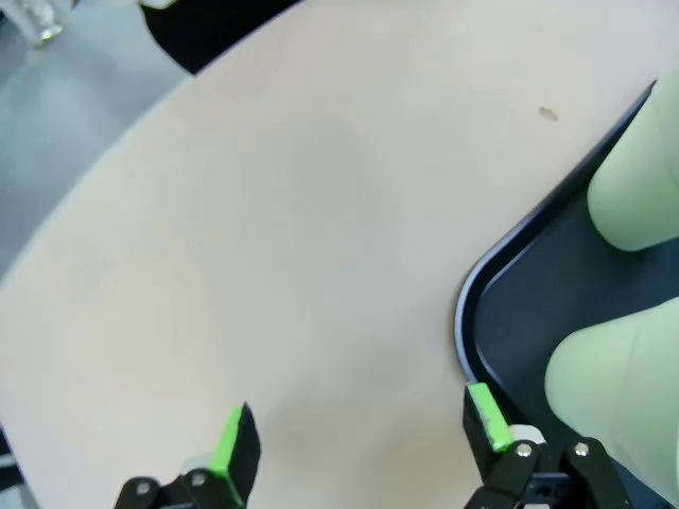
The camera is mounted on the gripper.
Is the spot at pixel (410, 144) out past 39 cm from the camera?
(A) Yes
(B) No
B
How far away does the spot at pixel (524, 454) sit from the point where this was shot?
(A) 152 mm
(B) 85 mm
B
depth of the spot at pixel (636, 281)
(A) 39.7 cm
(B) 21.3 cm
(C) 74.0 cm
B
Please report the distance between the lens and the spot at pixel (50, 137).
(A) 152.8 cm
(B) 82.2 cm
A
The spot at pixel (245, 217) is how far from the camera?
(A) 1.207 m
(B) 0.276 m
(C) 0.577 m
B
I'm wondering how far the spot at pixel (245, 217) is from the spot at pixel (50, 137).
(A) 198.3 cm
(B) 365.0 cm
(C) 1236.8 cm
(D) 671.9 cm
A
